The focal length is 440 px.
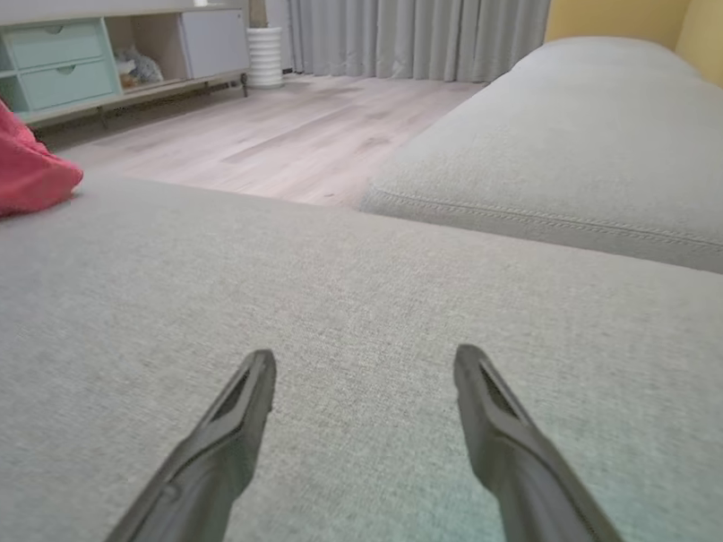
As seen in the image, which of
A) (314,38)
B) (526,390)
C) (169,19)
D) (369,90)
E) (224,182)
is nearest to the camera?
(526,390)

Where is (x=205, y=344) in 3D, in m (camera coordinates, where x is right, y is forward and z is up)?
(-0.068, 0.191, -0.032)

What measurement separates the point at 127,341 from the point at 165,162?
1848 millimetres

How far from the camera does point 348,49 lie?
3776 mm

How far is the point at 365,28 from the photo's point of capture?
3.656 metres

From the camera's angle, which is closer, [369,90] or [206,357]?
[206,357]

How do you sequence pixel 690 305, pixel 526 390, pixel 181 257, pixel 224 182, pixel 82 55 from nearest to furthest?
pixel 526 390
pixel 690 305
pixel 181 257
pixel 224 182
pixel 82 55

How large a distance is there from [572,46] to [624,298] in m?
1.869

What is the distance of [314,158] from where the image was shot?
6.073 feet

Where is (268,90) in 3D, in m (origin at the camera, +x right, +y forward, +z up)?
(-0.667, 3.334, 1.283)

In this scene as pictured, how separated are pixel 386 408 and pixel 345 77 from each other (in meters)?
3.938

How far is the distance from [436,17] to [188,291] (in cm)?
373.4

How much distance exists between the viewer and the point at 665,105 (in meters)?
0.751

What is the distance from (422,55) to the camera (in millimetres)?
3573

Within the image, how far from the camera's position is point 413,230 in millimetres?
317

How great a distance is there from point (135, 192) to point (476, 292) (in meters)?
0.314

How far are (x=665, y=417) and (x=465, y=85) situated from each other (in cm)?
351.6

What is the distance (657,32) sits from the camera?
2182mm

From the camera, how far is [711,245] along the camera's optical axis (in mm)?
394

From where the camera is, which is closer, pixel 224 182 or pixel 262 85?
pixel 224 182

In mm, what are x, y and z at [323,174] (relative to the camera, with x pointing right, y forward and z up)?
(-137, 1666, 347)

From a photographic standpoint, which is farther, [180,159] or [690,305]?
[180,159]

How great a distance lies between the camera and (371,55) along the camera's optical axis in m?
3.723
